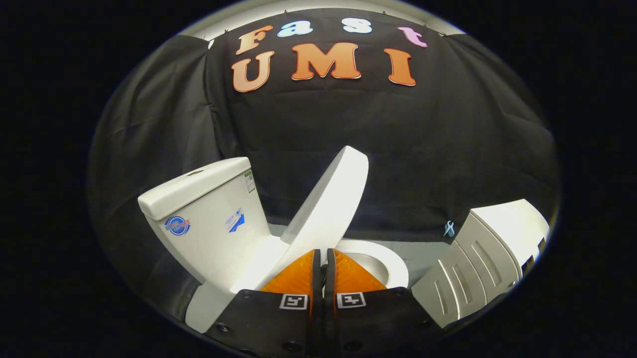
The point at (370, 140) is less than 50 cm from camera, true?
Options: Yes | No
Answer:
No
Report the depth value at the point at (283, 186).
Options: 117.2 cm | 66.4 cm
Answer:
117.2 cm
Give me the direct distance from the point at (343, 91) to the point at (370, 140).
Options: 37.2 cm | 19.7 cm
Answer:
37.2 cm
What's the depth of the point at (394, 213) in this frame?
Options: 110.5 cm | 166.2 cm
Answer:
110.5 cm
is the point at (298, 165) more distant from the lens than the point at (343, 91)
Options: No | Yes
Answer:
Yes
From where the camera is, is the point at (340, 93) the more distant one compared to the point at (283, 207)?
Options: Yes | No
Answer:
No
